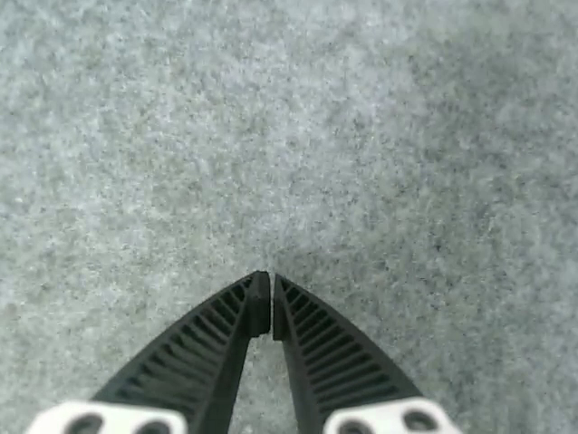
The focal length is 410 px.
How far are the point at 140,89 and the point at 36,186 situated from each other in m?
0.048

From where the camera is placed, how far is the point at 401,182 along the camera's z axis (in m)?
0.140

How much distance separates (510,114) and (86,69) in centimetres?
14.9

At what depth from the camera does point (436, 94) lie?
143 mm

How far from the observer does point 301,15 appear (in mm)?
146

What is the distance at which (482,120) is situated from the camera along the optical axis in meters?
0.142

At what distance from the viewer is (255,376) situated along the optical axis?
0.438 feet

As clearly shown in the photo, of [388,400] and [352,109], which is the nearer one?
[388,400]

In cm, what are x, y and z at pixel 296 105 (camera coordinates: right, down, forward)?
(0.3, -3.9, 14.3)

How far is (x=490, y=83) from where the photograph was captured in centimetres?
14.4

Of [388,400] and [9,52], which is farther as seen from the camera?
[9,52]

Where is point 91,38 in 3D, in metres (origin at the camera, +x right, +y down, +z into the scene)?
(-0.069, -0.062, 0.144)

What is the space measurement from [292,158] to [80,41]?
8.4cm

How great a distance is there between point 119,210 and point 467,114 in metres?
0.124

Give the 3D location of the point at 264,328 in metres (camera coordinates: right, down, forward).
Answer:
(-0.007, 0.033, 0.122)

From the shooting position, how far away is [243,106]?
14.2cm

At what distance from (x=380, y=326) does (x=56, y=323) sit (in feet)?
0.346

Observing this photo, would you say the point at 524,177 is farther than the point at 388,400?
Yes

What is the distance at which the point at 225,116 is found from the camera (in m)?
0.142

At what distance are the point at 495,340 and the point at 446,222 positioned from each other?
0.138 feet

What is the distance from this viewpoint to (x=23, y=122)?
0.463 ft
